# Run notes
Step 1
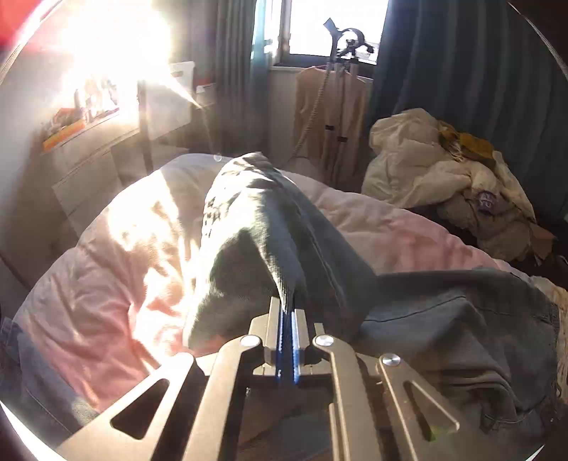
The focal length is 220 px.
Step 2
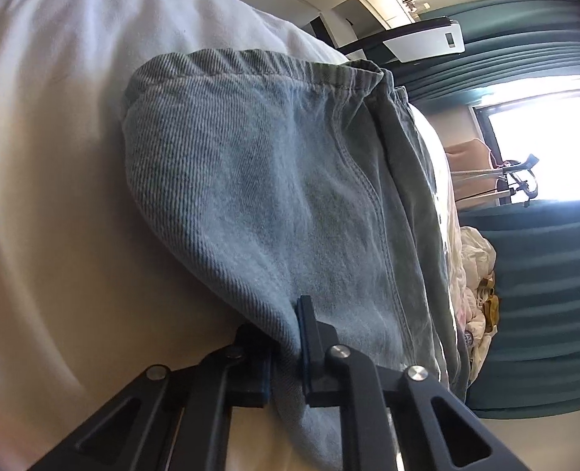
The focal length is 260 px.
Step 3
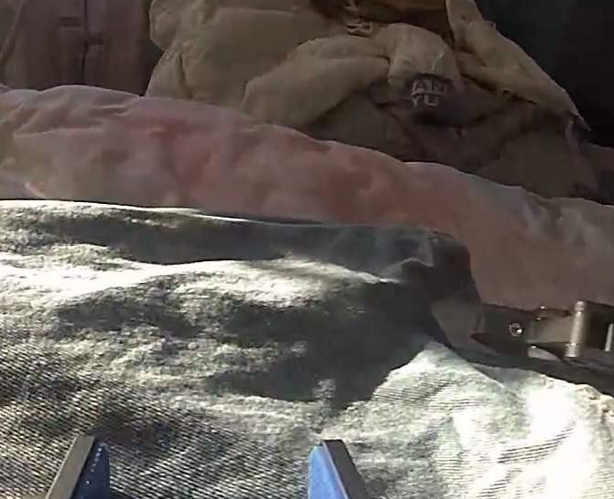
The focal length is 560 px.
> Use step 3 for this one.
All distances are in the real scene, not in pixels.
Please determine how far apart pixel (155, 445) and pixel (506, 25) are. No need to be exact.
1.54 m
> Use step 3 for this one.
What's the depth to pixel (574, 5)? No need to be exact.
1.32 m
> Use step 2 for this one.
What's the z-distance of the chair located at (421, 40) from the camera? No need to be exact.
0.68 m
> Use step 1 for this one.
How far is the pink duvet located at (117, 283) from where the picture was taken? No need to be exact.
0.20 m
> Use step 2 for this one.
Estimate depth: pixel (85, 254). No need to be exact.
0.06 m
